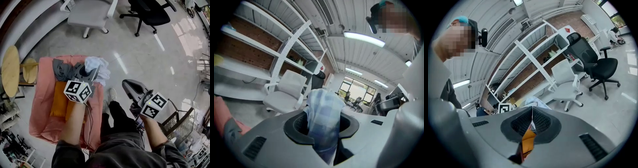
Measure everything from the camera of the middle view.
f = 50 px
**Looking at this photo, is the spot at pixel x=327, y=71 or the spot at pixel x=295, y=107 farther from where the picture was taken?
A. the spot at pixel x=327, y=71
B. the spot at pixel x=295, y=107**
A

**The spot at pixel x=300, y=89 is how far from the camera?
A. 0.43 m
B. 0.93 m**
B

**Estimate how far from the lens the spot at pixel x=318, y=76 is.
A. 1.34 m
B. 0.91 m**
A

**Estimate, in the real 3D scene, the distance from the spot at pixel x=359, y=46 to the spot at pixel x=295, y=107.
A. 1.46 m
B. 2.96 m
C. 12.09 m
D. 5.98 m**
B

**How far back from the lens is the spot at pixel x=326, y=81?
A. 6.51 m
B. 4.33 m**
B

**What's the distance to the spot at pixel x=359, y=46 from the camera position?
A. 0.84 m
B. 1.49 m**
B

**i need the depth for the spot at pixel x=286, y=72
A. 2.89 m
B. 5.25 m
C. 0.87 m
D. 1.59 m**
C

